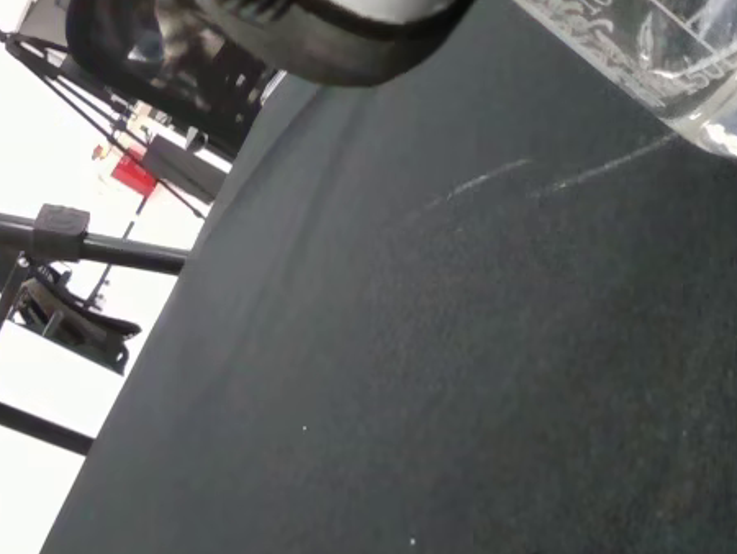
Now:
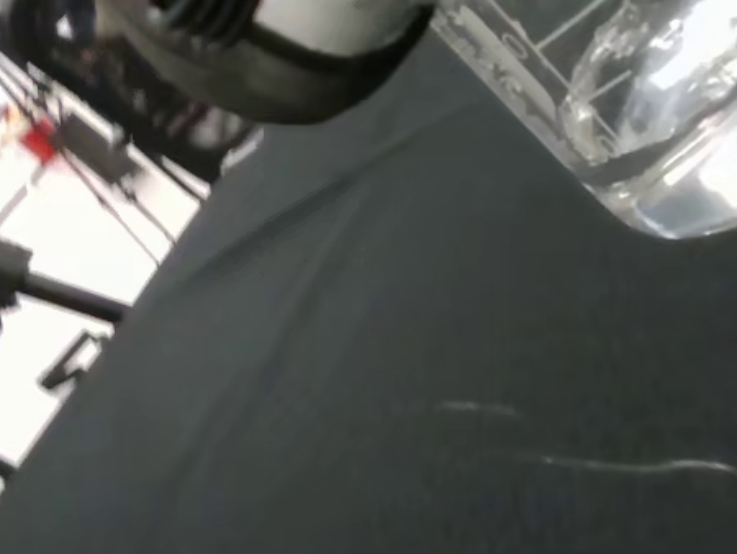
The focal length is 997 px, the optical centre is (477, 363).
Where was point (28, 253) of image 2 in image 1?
[85, 213]
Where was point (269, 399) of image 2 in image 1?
[301, 264]
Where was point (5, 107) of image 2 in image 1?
[98, 146]
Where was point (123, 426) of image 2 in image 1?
[184, 346]
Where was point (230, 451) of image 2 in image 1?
[269, 323]
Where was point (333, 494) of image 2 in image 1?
[358, 316]
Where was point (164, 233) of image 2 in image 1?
hidden
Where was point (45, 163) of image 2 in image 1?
[147, 196]
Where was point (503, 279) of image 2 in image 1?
[509, 48]
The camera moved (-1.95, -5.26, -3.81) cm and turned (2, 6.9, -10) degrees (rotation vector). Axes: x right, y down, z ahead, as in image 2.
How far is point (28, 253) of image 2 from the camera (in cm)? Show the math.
Match in image 1: (85, 213)
Lens distortion: small
Corrected for the turn = (85, 213) rotated by (-2, -6.9, 10) degrees = (-26, 161)
Shift in y = 161 - 253 = -92 px
Pixels from centre = 161 - 363 = -202 px
Depth = (focal length * move down - pixels from centre * move ahead) / shift = (997 * (-5.26) - (-202) * (-3.81)) / (-92) = (-5244.22 - 769.62) / (-92) = -6013.84 / (-92) = 65.4 cm
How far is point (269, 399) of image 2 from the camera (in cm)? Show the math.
Match in image 1: (301, 264)
Lens distortion: small
Corrected for the turn = (301, 264) rotated by (-2, -6.9, 10) degrees = (193, 256)
Shift in y = 256 - 399 = -143 px
Pixels from centre = 256 - 363 = -107 px
Depth = (focal length * move down - pixels from centre * move ahead) / shift = (997 * (-5.26) - (-107) * (-3.81)) / (-143) = (-5244.22 - 407.67) / (-143) = -5651.89 / (-143) = 39.5 cm
